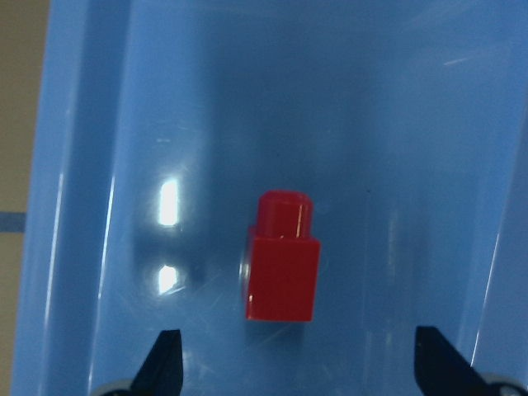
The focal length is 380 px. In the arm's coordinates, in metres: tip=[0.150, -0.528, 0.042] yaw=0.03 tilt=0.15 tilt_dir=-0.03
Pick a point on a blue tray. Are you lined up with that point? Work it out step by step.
Blue tray: at (397, 124)
Where the gripper would land: (292, 329)
Gap right in the picture: about 0.065 m
Gap up in the picture: about 0.091 m
Picture right, in the arm's axes = (cos(yaw), sin(yaw)) = (cos(0.03), sin(0.03)) = (1.000, 0.030)
Picture up, in the arm's axes = (-sin(yaw), cos(yaw)) = (-0.030, 1.000)
Move = gap right * picture right + gap up * picture up = 0.065 * (1.000, 0.030) + 0.091 * (-0.030, 1.000) = (0.062, 0.093) m
Target = tip + move = (0.150, -0.528) + (0.062, 0.093) = (0.212, -0.435) m
Length of the move = sqrt(0.062^2 + 0.093^2) = 0.112 m
Lined up (within 0.02 m)? 0.112 >= 0.02, so no
